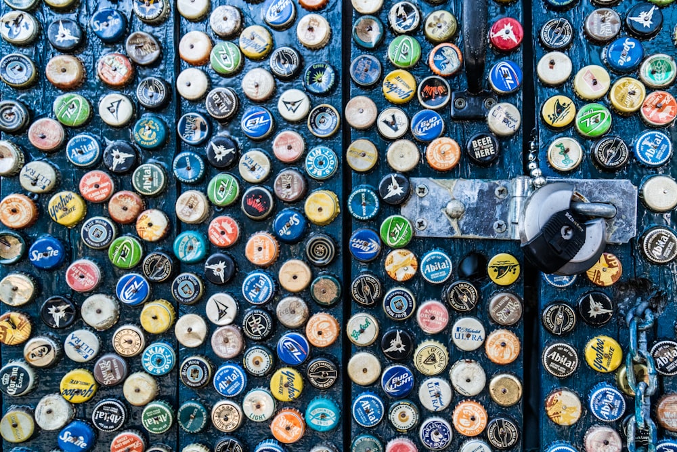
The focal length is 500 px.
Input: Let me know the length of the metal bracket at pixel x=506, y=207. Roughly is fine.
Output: Looks like 0.20 m.
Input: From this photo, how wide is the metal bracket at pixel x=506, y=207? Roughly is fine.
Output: I'd say 0.05 m.
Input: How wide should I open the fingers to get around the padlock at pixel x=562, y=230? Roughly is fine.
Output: Close to 0.07 m.
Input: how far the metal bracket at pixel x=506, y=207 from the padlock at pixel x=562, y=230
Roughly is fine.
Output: They're about 0.06 m apart.
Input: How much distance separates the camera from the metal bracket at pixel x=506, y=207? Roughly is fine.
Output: The depth is 0.43 m.
